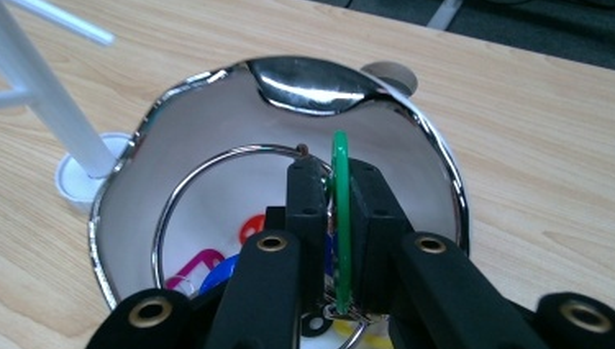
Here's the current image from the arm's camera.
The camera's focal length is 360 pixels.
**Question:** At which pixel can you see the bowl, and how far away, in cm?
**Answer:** (200,136), 16.4 centimeters

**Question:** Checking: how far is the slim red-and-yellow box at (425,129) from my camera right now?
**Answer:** not found

